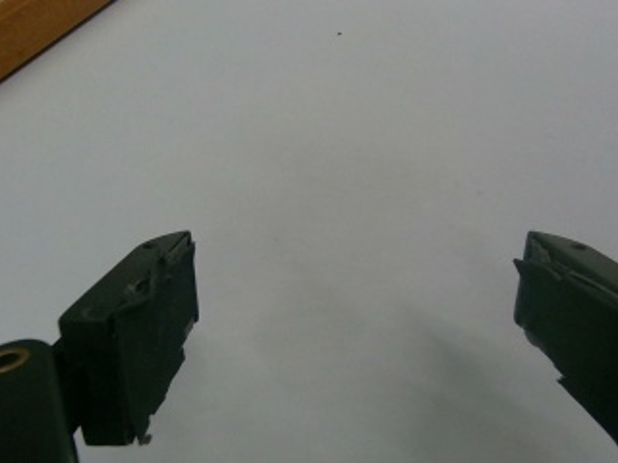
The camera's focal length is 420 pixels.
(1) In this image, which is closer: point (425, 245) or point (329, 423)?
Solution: point (329, 423)
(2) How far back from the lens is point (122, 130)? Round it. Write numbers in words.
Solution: seventeen centimetres
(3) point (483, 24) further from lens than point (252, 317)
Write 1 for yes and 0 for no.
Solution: 1
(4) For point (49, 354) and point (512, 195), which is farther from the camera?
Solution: point (512, 195)
